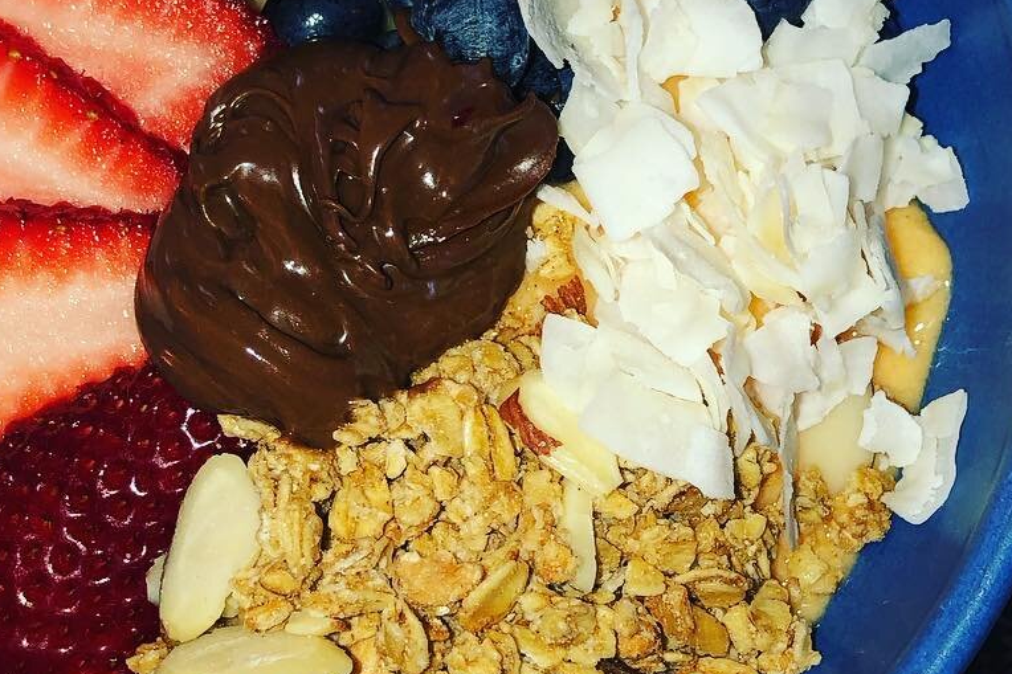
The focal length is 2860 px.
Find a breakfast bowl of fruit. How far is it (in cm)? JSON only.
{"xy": [330, 241], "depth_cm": 29.0}
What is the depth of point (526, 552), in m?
0.287
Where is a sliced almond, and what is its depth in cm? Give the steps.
Pixel: (248, 664)
Endpoints: (155, 670), (347, 657)
Size in the image = √((347 - 155)² + (670 - 657)²) = 192 px
Physical size ≈ 1.9 cm
Depth = focal length · physical size / size in the image = 2860 · 1.9 / 192 = 28.3 cm
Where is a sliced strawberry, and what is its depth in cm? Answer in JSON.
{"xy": [61, 0], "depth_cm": 30.4}
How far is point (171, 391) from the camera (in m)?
0.299
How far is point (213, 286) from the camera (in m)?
0.289
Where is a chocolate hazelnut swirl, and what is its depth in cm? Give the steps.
Pixel: (338, 231)
Endpoints: (170, 379), (502, 85)
Size in the image = √((502 - 170)² + (379 - 85)²) = 443 px
Physical size ≈ 4.5 cm
Depth = focal length · physical size / size in the image = 2860 · 4.5 / 443 = 29.1 cm
